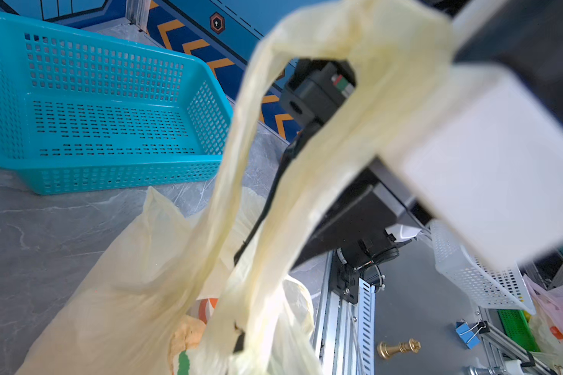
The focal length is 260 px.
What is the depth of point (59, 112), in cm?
44.2
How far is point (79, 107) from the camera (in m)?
0.465
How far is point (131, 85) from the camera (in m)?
0.508
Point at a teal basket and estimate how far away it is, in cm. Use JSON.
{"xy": [93, 112], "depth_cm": 47.4}
